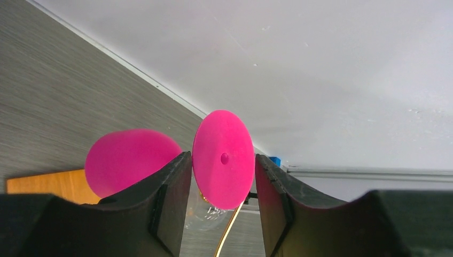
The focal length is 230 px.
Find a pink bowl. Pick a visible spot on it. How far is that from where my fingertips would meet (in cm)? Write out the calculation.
Where the fingertips would meet: pixel (221, 157), depth ≈ 14.9 cm
Pink bowl: pixel (128, 160), depth ≈ 21.1 cm
Ahead = object depth − fingertip depth = 21.1 − 14.9 = 6.2 cm
Right of the fingertips ≈ -8.7 cm
Down from the fingertips ≈ 1.1 cm
Total distance = √(ahead² + right² + down²) = √(6.2² + (-8.7)² + 1.1²) = 10.7 cm
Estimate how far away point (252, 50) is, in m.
0.402
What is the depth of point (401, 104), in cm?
46.3
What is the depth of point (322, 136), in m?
0.669
